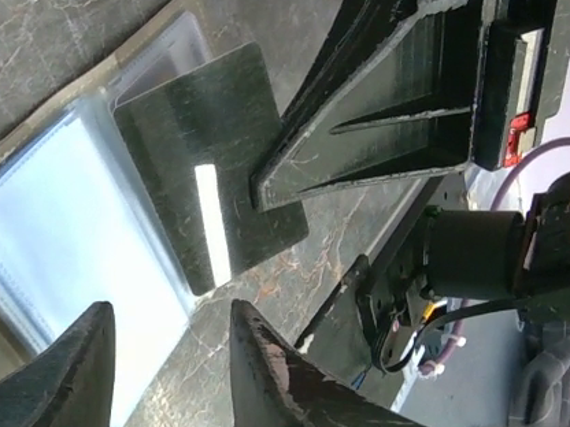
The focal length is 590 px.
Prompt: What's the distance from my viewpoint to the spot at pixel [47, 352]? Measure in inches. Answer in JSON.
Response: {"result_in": 4.0}

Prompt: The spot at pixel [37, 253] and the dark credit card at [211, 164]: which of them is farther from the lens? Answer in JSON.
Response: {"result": "dark credit card at [211, 164]"}

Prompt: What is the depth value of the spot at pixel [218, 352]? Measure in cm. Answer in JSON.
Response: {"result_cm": 26.0}

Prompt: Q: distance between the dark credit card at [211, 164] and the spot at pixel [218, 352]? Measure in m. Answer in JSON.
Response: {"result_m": 0.094}

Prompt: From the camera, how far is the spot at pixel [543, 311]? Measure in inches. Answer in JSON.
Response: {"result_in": 15.0}

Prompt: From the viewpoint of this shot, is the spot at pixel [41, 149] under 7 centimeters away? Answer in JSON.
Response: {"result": false}

